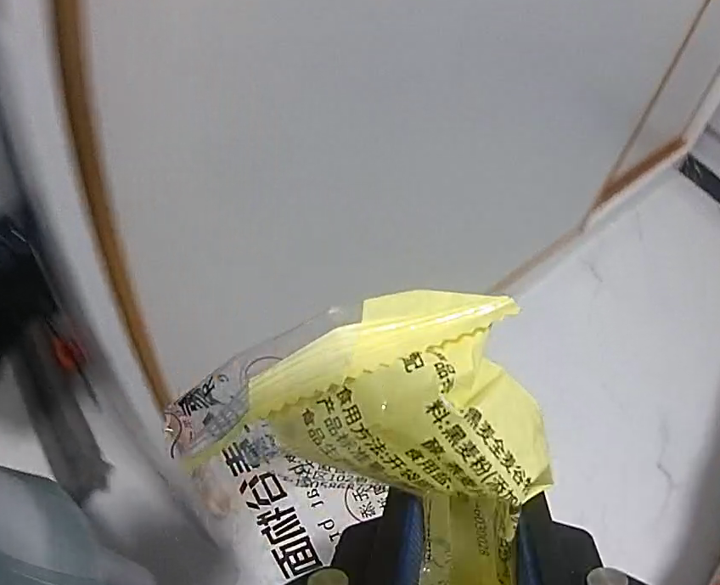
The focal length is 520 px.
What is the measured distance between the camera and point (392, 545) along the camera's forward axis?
8.3cm

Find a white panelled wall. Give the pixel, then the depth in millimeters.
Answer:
(379, 75), 272 millimeters

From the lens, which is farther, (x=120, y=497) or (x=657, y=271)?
(x=657, y=271)

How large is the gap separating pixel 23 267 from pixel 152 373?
2.075 feet

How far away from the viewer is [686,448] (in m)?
0.734

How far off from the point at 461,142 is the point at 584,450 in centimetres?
55.9

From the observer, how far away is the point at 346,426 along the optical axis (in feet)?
0.292

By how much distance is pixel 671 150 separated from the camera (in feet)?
3.792

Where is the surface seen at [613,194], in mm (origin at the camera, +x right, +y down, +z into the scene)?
(499, -209, 954)

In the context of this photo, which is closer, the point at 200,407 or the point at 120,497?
the point at 200,407

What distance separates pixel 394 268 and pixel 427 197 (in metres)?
0.074

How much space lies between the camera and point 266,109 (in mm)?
233

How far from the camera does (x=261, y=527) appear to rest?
113mm

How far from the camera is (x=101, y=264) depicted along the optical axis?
216 millimetres

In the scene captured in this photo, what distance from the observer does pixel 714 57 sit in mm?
812

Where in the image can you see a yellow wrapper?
(430, 423)

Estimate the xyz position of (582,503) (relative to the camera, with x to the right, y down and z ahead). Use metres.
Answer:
(0.317, 0.307, 0.666)

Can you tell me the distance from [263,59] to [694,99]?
3.784ft

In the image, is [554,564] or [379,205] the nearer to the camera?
[554,564]
